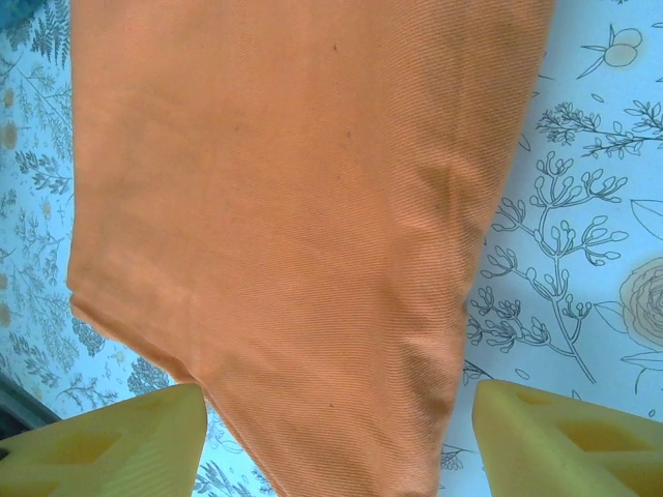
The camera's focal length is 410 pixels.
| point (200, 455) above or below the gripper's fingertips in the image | below |
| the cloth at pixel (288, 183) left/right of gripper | left |
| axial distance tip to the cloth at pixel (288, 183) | 6 inches |
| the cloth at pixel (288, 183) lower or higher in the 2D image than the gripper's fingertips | higher |
